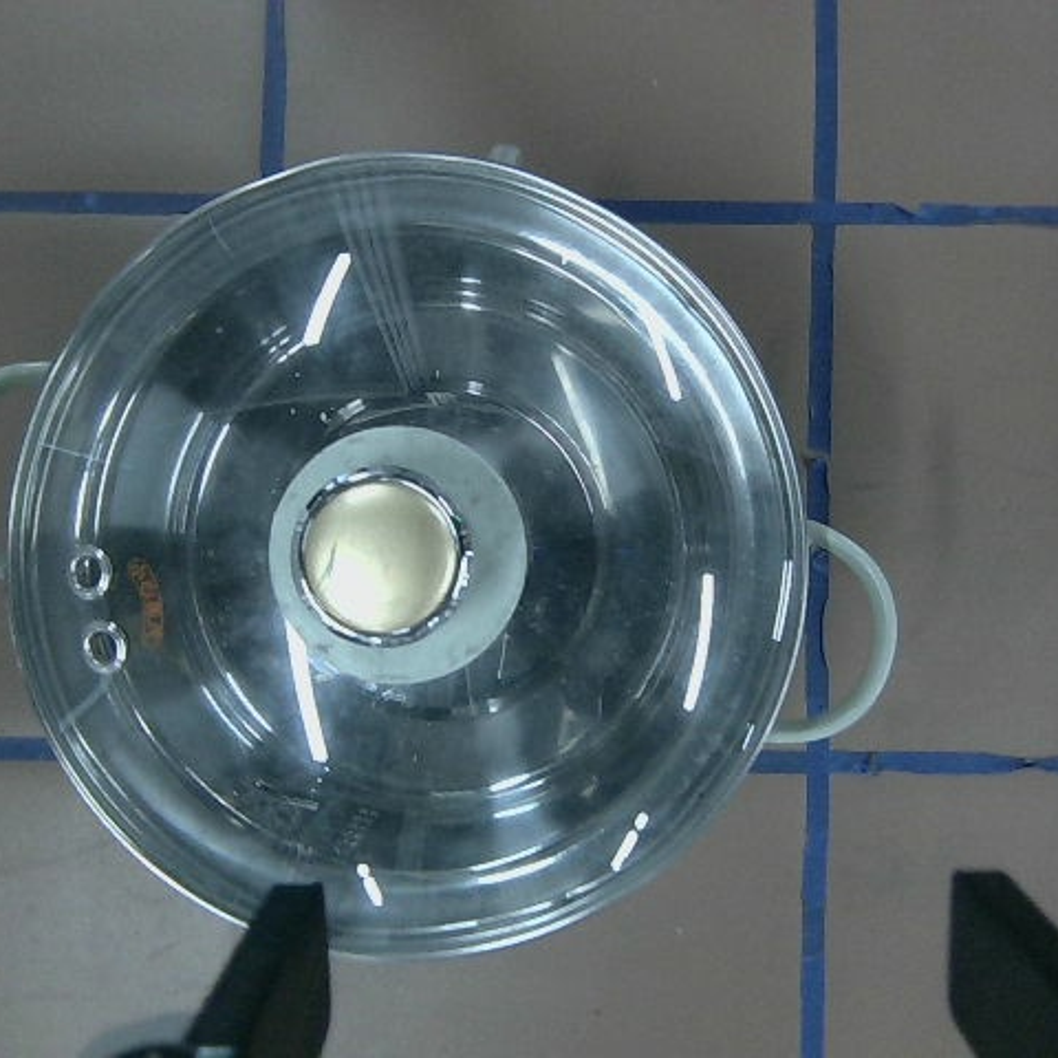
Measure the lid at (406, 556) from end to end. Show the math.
Physical span: about 23.7 cm
Edges: (406, 155), (406, 953)
Span in pixels = 953 - 155 = 798 px
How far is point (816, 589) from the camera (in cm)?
44.0
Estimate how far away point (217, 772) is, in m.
0.334
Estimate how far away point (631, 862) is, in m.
0.304
